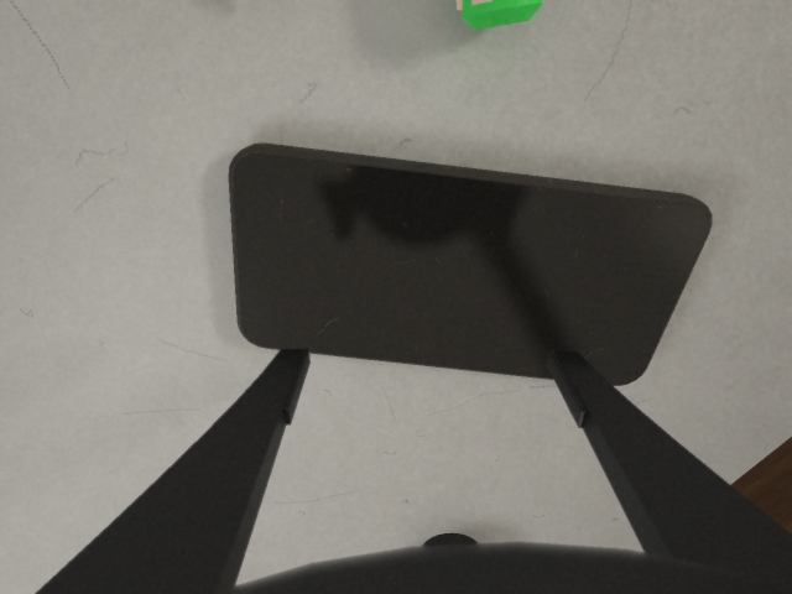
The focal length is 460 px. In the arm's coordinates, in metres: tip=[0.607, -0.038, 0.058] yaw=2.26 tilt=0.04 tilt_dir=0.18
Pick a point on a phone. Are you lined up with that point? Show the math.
Phone: at (454, 262)
Where the gripper would land: (424, 282)
Offset right in the picture ≈ 0.010 m
Offset up in the picture ≈ 0.007 m
Picture right, in the arm's axes = (cos(yaw), sin(yaw)) = (cos(2.26), sin(2.26)) = (-0.636, 0.772)
Picture up, in the arm's axes = (-sin(yaw), cos(yaw)) = (-0.772, -0.636)
Move = offset right × picture right + offset up × picture up = 0.010 × (-0.636, 0.772) + 0.007 × (-0.772, -0.636) = (-0.012, 0.003) m
Goal = tip + move = (0.607, -0.038) + (-0.012, 0.003) = (0.595, -0.035) m
Length of the move = √((-0.012)² + 0.003²) = 0.012 m
Lined up (within 0.02 m)? 0.012 < 0.02, so yes
